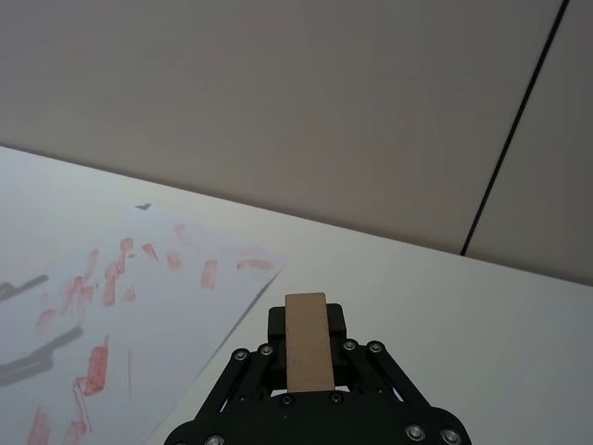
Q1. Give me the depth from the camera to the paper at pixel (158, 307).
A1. About 0.331 m from the camera.

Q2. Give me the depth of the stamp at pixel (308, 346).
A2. About 0.147 m from the camera.

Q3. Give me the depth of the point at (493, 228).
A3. About 0.361 m from the camera.

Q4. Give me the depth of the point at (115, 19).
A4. About 0.368 m from the camera.

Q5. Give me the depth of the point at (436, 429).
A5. About 0.101 m from the camera.

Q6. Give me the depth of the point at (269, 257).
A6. About 0.381 m from the camera.

